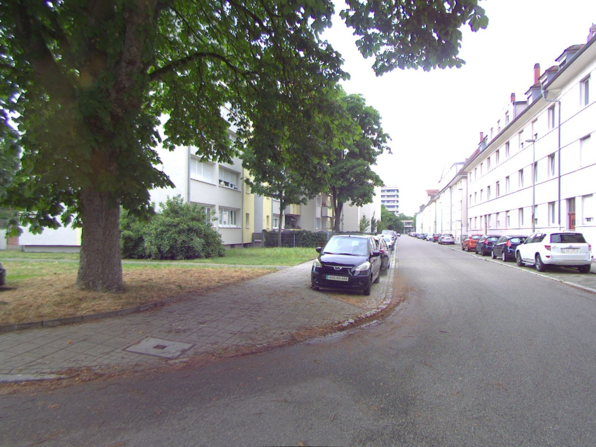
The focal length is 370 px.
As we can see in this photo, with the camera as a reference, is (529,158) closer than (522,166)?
Yes

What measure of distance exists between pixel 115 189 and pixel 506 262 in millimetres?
18351

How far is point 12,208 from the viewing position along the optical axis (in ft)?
21.4

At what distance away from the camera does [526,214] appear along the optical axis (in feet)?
90.1

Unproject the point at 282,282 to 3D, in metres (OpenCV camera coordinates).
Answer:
(-0.42, 1.56, 10.04)

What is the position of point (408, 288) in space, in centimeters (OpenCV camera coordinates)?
(311, 176, 1028)

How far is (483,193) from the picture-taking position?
41007mm

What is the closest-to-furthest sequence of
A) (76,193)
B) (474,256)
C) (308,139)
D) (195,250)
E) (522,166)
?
(76,193) → (308,139) → (195,250) → (474,256) → (522,166)

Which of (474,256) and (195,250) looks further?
(474,256)

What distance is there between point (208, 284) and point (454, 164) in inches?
2550

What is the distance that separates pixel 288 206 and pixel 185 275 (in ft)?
99.9

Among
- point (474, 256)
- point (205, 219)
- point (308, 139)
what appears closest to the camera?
point (308, 139)

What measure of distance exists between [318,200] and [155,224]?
30193 mm

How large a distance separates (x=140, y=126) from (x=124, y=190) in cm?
108

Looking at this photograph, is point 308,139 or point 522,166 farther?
point 522,166

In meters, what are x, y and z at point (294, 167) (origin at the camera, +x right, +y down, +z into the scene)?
(-0.09, -1.20, 8.23)

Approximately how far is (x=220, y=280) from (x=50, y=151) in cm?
518

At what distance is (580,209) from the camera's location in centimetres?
1964

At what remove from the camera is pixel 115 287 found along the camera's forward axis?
7403 millimetres

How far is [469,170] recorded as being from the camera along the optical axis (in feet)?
159

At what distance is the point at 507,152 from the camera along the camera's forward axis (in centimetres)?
3219

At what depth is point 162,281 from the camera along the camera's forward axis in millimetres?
8357

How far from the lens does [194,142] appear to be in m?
11.7
